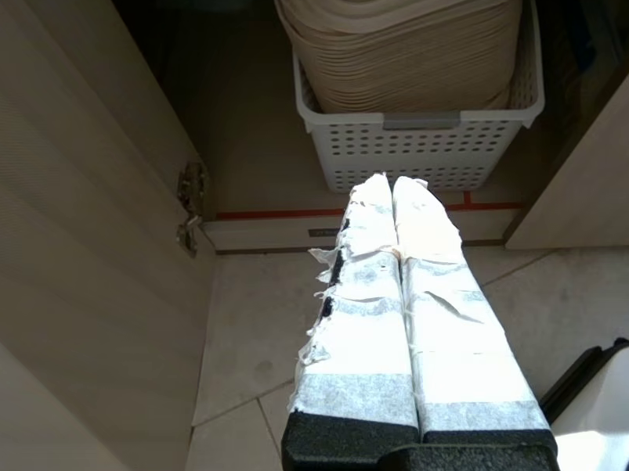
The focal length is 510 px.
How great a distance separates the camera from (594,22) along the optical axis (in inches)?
20.52

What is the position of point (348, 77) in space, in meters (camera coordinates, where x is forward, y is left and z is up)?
(0.488, -0.033, 0.154)

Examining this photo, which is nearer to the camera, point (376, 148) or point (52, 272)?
point (52, 272)

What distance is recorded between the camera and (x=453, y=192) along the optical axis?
2.254 ft

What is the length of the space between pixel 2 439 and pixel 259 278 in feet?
1.48

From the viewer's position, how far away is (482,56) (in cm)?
48.7

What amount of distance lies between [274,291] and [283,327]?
0.05m

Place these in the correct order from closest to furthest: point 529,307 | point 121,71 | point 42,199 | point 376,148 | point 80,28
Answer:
point 42,199, point 80,28, point 121,71, point 376,148, point 529,307

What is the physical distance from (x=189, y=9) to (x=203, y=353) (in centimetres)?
55.4

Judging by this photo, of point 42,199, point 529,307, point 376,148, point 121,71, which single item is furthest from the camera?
point 529,307

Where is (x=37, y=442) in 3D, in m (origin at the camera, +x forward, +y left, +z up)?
(0.339, 0.178, -0.134)

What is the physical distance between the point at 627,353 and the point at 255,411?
0.45 meters

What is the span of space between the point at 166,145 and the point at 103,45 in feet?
0.49

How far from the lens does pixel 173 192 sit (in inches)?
22.37

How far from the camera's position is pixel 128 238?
0.46m

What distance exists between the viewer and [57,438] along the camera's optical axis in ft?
1.19

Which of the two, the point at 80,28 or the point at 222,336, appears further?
the point at 222,336

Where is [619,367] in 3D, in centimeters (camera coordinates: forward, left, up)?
(42.5, -26.7, -11.6)

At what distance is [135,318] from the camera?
47.2 centimetres

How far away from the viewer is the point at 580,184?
50.1cm

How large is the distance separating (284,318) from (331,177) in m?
0.21

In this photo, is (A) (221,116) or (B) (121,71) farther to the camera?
(A) (221,116)

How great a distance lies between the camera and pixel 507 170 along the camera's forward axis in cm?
68.4
